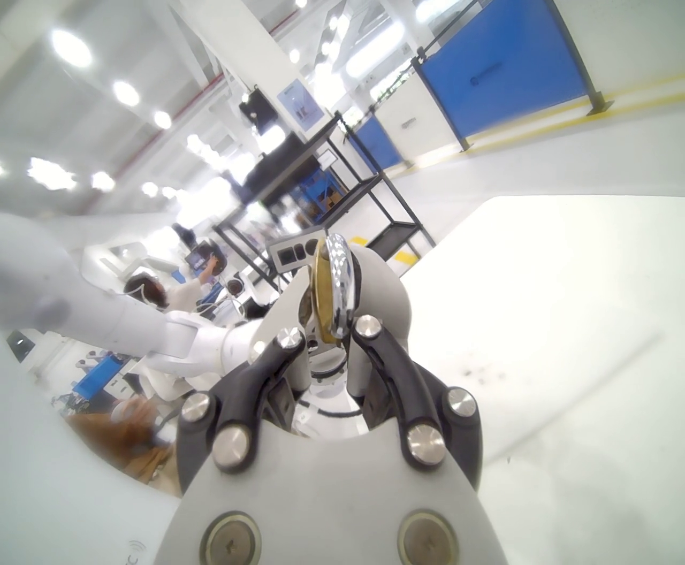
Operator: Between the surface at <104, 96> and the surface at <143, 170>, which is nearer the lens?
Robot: the surface at <104, 96>
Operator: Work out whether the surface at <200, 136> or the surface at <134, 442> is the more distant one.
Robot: the surface at <200, 136>
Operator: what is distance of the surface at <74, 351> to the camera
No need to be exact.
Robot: 11 feet
